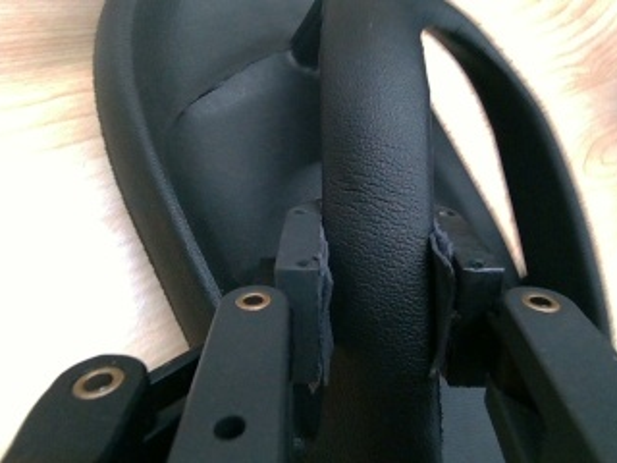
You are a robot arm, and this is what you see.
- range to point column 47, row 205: 14.0 cm.
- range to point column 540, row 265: 12.1 cm.
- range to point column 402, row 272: 8.2 cm.
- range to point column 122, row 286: 14.0 cm.
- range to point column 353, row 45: 8.9 cm.
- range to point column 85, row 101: 15.5 cm.
